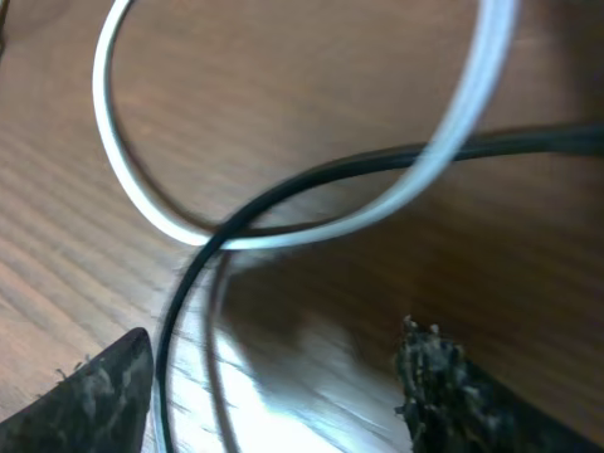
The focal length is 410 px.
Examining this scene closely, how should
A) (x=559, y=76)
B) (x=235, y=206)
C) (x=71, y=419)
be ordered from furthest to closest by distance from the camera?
(x=235, y=206) → (x=559, y=76) → (x=71, y=419)

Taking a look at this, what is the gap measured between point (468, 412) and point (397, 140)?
0.060 m

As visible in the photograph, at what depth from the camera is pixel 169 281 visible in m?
0.117

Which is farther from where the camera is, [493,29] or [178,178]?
[178,178]

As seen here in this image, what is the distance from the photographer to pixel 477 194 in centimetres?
9.5

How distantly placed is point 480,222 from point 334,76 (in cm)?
4.9

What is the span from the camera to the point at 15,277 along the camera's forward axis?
0.435 ft

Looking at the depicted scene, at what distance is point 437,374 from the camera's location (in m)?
0.076

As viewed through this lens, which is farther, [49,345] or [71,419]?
[49,345]

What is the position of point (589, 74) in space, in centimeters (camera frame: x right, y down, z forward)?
(5.9, -3.1, 8.9)

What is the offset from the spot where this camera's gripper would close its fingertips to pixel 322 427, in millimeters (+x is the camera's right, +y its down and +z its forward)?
(13, 18, 13)

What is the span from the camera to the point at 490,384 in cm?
7.0

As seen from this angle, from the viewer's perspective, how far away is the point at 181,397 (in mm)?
118

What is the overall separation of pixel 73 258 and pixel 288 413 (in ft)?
0.269

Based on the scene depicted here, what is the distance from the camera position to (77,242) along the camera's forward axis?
0.409ft

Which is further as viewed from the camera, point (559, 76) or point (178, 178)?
point (178, 178)

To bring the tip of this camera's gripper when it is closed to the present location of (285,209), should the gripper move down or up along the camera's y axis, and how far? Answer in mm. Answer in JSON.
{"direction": "up", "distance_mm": 39}

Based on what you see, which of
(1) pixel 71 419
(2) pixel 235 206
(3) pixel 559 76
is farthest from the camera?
(2) pixel 235 206

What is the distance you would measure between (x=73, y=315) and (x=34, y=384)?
3.2cm

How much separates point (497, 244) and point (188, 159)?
81 mm

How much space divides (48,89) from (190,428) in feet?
0.378

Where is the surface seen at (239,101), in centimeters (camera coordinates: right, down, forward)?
(-1.7, -3.4, 10.8)

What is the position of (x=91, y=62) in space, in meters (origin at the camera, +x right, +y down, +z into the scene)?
(-0.065, -0.051, 0.120)

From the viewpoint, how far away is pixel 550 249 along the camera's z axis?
0.303 feet

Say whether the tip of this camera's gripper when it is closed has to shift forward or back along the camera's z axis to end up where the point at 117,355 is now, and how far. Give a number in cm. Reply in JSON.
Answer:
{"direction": "back", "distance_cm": 1.7}

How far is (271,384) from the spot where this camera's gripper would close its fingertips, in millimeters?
18

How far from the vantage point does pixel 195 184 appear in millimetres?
113
